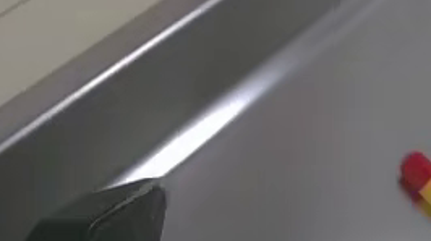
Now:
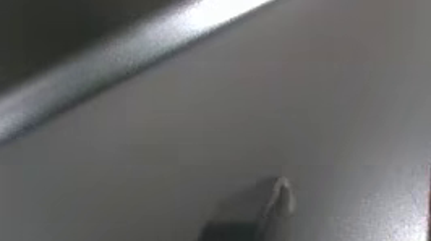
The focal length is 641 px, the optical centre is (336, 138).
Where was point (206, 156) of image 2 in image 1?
[262, 195]
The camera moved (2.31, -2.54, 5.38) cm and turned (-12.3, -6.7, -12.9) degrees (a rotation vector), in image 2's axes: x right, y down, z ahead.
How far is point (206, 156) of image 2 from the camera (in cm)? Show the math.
Same point in image 1: (262, 195)
Lens distortion: small
With the camera's turn undone = (262, 195) rotated by (12.3, 6.7, 12.9) degrees = (341, 48)
Shift in x = 341 − 206 = 135 px
Pixels from centre = 341 − 336 = 5 px
Depth = (focal length × move right − pixels from centre × move ahead) ÷ shift = (641 × 2.31 − 5 × 5.38) ÷ 135 = (1480.71 − 26.9) ÷ 135 = 1453.81 ÷ 135 = 10.8 cm
